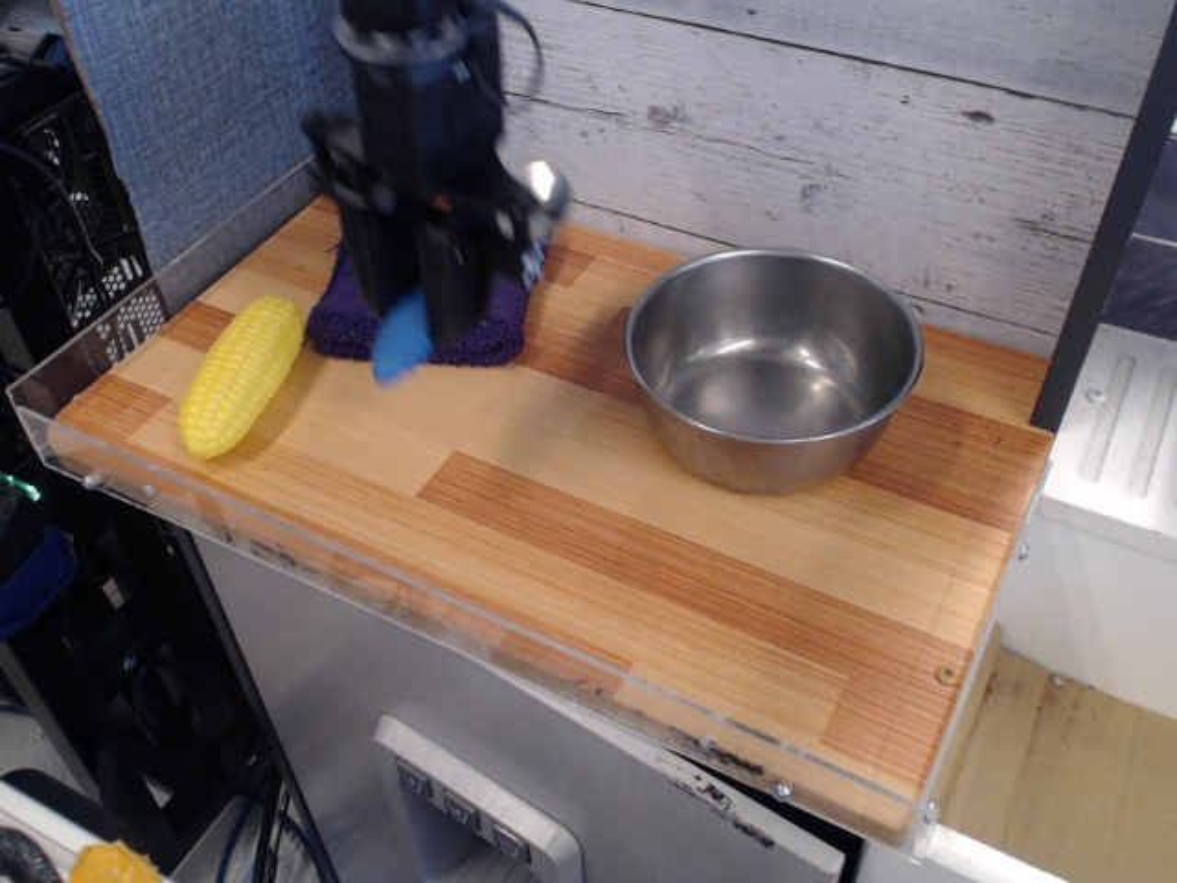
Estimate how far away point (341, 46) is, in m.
0.345
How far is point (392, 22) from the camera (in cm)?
34.0
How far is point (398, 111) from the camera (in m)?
0.358
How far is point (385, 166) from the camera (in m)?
0.378
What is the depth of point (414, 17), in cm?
33.7
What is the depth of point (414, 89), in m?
0.350
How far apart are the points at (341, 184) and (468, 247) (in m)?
0.055
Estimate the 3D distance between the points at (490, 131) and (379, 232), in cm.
5.6
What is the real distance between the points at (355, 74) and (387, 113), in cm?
1.5
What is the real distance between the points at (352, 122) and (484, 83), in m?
0.055
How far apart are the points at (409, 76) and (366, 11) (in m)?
0.022
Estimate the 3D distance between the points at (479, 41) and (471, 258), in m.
0.071
